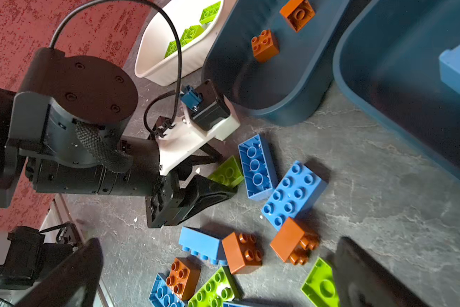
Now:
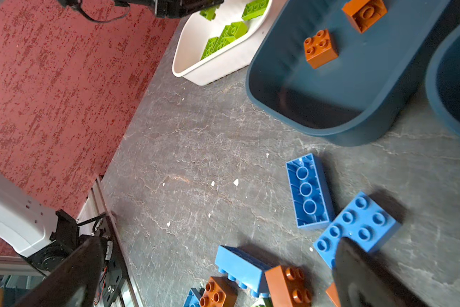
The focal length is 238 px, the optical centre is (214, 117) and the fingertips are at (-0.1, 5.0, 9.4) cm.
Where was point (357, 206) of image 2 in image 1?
[293, 172]
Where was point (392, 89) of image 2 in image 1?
[311, 72]
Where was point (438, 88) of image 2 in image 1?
[341, 70]
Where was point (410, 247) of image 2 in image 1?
[333, 200]
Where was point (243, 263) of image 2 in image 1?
[204, 236]
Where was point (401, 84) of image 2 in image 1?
[320, 70]
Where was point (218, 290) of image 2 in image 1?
[183, 268]
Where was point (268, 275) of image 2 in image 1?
[224, 242]
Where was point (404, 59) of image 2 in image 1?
[318, 49]
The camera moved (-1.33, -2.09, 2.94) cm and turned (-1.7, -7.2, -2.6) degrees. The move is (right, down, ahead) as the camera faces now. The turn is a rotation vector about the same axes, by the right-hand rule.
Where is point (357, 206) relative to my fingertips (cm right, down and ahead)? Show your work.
In image 1: (293, 172)
Lens distortion: small
Without the rotation = (293, 172) rotated by (1.7, 7.2, 2.6) degrees = (325, 172)
Shift in y = 172 - 206 = -34 px
Pixels from centre = 172 - 117 = 55 px
Depth = (focal length × move down - pixels from centre × move ahead) / shift = (238 × (-2.09) - 55 × 2.94) / (-34) = (-497.42 - 161.7) / (-34) = -659.12 / (-34) = 19.4 cm
Right of the camera ≈ 11.7 cm
Down from the camera ≈ 6.8 cm
From the fingertips = (right, down, depth) - fingertips = (11.7, 6.8, 19.4) - (-0.1, 5.0, 9.4) = (11.8, 1.8, 10.0) cm
Between the fingers? no
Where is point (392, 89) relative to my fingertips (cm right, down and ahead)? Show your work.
In image 1: (311, 72)
Lens distortion: small
Without the rotation = (311, 72) rotated by (1.7, 7.2, 2.6) degrees = (351, 67)
Shift in x = 351 - 392 = -41 px
Pixels from centre = 351 - 214 = 137 px
Depth = (focal length × move right - pixels from centre × move ahead) / shift = (238 × (-1.33) - 137 × 2.94) / (-41) = (-316.54 - 402.78) / (-41) = -719.32 / (-41) = 17.5 cm
Right of the camera = (x - centre x) × depth / focal length = (392 - 214) × 17.5 / 238 = 13.1 cm
Down from the camera = (y - centre y) × depth / focal length = (89 - 117) × 17.5 / 238 = -2.1 cm
From the fingertips = (right, down, depth) - fingertips = (13.1, -2.1, 17.5) - (-0.1, 5.0, 9.4) = (13.2, -7.1, 8.1) cm
Between the fingers? no
